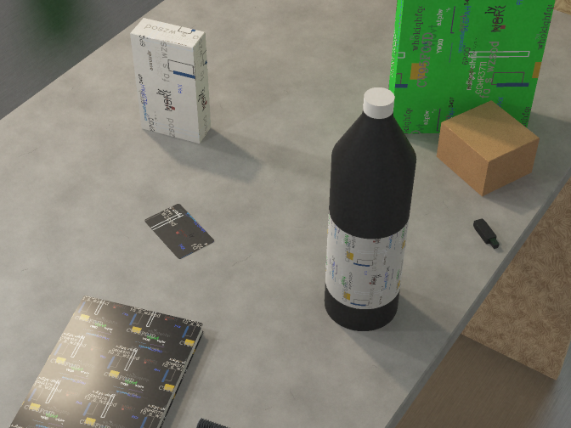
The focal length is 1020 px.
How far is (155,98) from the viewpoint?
1397 millimetres

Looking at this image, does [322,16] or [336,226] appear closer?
[336,226]

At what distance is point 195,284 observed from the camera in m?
1.239

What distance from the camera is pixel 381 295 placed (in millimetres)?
1149

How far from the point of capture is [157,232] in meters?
1.301

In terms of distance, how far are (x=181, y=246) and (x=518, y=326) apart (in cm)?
111.2

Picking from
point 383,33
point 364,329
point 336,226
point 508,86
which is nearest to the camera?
point 336,226

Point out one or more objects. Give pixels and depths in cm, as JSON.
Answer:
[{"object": "card", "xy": [179, 231], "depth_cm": 130.2}, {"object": "box", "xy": [487, 148], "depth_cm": 132.7}, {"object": "bottle", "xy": [369, 216], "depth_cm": 105.7}, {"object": "plug", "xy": [486, 233], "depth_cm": 128.9}]

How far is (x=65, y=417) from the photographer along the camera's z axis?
1.082m

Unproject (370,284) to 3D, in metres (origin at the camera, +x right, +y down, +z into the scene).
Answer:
(0.095, 0.078, 1.130)

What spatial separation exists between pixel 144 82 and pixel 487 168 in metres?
0.473

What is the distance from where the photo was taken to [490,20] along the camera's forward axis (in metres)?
1.313

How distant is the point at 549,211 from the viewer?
1937 millimetres

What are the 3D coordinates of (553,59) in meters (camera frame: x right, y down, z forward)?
(0.413, -0.239, 1.573)

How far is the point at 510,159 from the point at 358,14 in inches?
17.57

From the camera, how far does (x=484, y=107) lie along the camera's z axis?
138.8 cm

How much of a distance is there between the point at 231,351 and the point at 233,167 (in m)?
0.316

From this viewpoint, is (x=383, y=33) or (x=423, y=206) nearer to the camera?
(x=423, y=206)
